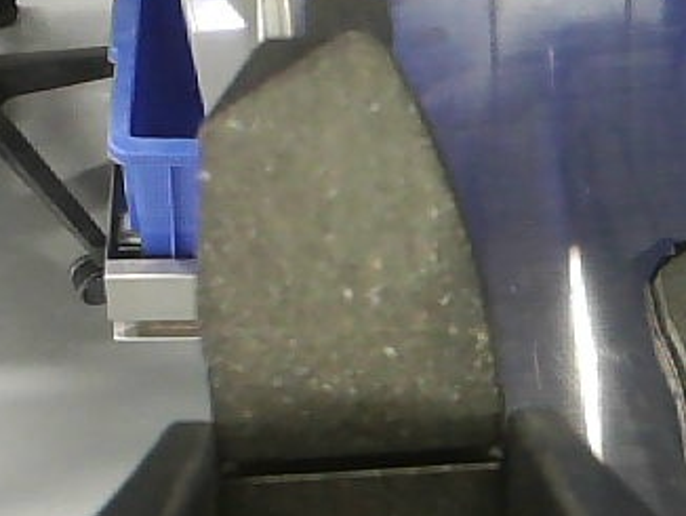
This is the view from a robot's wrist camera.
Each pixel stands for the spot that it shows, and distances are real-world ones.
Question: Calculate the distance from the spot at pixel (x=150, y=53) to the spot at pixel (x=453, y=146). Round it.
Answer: About 49 cm, straight-line.

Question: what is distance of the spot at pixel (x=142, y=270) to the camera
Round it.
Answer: I'd say 91 cm.

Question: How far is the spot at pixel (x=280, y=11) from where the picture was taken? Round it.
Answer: It's about 49 cm away.

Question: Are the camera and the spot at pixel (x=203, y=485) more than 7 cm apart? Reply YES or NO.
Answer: YES

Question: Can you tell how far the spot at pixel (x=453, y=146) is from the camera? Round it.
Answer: Its depth is about 44 cm.

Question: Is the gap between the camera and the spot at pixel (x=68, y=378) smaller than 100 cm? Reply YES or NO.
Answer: NO

